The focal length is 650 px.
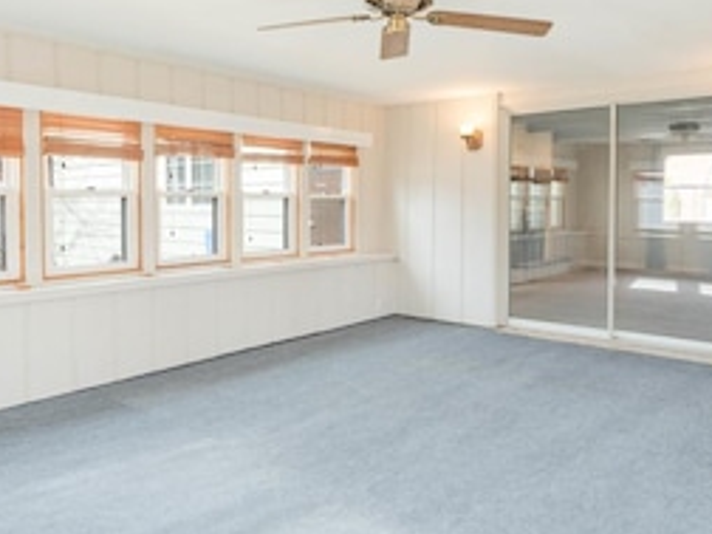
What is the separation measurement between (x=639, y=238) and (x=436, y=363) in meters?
6.88

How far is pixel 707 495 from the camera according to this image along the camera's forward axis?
3392 mm

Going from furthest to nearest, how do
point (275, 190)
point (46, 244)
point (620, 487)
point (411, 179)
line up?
point (411, 179) > point (275, 190) > point (46, 244) > point (620, 487)

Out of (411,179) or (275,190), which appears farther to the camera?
(411,179)

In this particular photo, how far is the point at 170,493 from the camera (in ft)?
9.91

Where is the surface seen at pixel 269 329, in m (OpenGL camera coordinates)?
(-0.88, -0.55, -6.13)

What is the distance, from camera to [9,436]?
355 cm

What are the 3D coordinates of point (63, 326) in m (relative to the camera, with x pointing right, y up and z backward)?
(-2.07, -0.40, -4.31)

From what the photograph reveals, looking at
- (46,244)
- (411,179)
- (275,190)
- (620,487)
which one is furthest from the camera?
(411,179)

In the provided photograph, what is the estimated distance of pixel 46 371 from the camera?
422 cm

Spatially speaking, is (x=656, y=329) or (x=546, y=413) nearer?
(x=546, y=413)

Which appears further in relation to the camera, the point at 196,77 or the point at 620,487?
the point at 196,77

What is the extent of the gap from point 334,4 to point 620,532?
2.91 metres

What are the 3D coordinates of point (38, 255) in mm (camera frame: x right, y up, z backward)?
(-2204, 86, -4165)

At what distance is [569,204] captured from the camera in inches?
463

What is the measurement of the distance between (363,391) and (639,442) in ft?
5.55

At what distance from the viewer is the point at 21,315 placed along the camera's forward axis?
13.3ft

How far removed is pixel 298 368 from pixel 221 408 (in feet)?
3.69

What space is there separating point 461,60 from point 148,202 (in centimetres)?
274

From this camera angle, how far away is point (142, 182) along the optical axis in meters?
4.85

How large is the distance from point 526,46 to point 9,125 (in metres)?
3.63

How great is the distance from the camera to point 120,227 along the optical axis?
4.87m

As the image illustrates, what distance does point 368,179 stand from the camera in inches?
293
